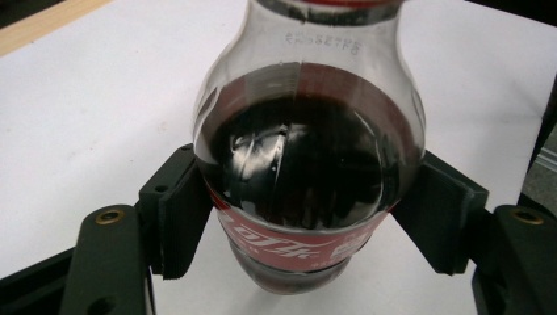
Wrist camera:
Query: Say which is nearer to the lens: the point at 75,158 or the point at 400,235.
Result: The point at 400,235.
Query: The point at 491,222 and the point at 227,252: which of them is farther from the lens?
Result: The point at 227,252.
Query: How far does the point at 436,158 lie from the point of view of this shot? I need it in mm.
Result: Roughly 94 millimetres.
